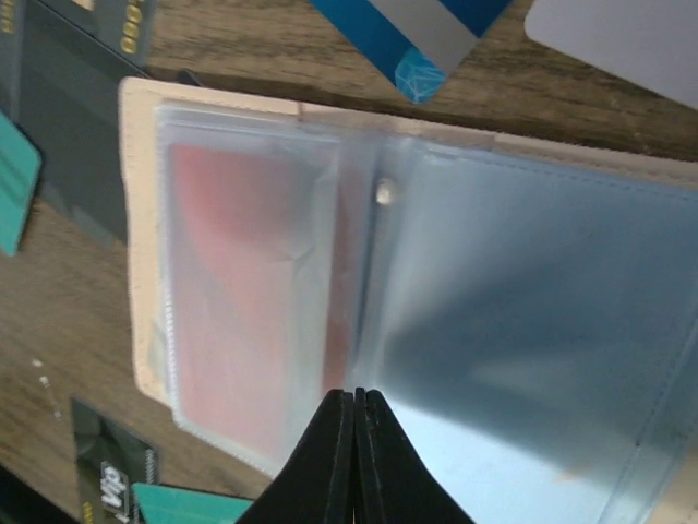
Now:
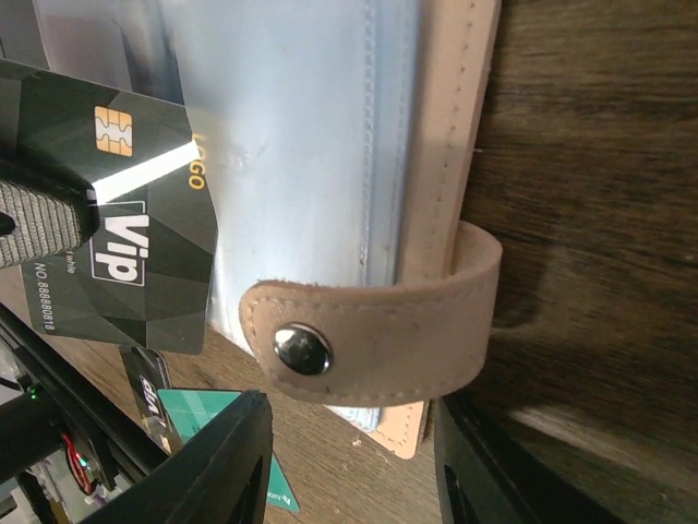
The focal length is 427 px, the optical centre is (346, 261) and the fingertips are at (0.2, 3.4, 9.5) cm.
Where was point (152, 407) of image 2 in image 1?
[108, 498]
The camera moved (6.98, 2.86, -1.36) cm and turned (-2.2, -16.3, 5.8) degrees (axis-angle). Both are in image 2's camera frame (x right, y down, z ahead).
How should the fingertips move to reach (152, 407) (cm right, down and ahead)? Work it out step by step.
In image 1: (108, 498)
Lens distortion: small
With the camera's turn undone = (108, 498) rotated by (2.2, 16.3, -5.8) degrees = (272, 470)
Shift in x = 272 - 152 = 120 px
Pixels from centre = 272 - 346 = -74 px
Depth = (focal length * move right - pixels from centre * move ahead) / shift = (427 * 6.98 - (-74) * (-1.36)) / 120 = (2980.46 - 100.64) / 120 = 2879.82 / 120 = 24.0 cm
Right of the camera: about -11.1 cm
Down from the camera: about 8.3 cm
Offset = (right, down, depth) - fingertips = (-11.1, 8.3, 24.0) - (0.2, 3.4, 9.5) = (-11.3, 4.9, 14.5) cm
Between the fingers? no
